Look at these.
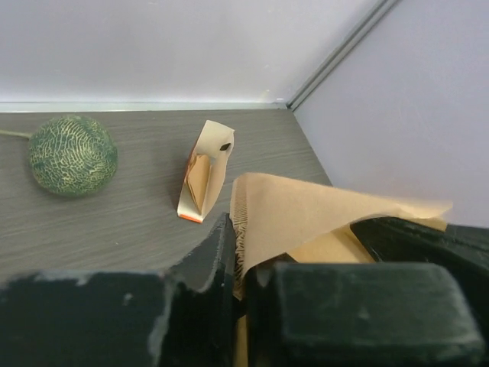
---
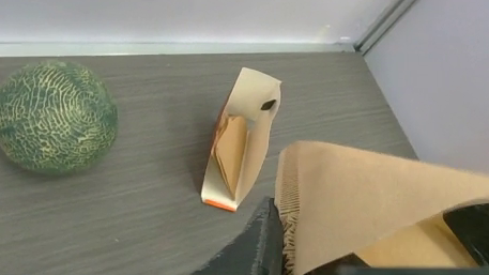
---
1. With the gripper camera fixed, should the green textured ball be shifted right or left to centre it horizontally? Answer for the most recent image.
right
